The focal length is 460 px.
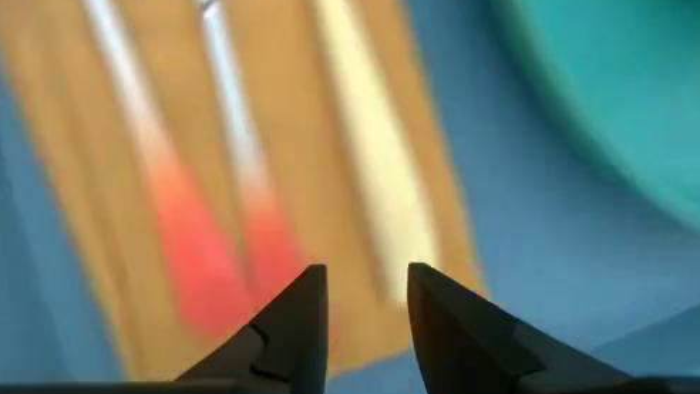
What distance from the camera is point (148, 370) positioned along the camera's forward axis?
13.6 centimetres

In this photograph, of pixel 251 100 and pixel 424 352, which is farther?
pixel 251 100

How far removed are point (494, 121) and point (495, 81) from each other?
1.5cm

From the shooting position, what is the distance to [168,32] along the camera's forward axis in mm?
136

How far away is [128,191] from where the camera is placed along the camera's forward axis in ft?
0.439

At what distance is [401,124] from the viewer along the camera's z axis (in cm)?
15.6

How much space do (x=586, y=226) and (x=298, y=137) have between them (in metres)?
0.120

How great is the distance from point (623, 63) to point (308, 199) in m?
0.136

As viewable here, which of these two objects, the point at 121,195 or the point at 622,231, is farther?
the point at 622,231

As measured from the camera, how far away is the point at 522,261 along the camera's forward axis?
17.6cm

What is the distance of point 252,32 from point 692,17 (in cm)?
17.6

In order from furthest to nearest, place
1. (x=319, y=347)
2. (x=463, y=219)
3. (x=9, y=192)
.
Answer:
(x=463, y=219) → (x=9, y=192) → (x=319, y=347)

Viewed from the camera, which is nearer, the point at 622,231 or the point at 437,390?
the point at 437,390

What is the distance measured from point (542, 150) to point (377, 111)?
7.0 centimetres

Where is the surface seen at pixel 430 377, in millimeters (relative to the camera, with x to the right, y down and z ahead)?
(16, 36, 92)

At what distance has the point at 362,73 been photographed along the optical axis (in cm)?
15.1

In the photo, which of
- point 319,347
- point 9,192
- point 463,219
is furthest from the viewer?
point 463,219

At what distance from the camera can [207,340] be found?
0.460 ft

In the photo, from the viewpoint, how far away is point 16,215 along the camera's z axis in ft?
0.420

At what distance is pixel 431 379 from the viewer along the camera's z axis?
0.091 meters

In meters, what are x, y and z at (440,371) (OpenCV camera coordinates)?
(0.016, 0.032, 0.086)

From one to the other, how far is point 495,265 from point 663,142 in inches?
3.38

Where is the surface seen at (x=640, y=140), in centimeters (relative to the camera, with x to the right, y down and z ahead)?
(11.3, -2.2, 18.5)
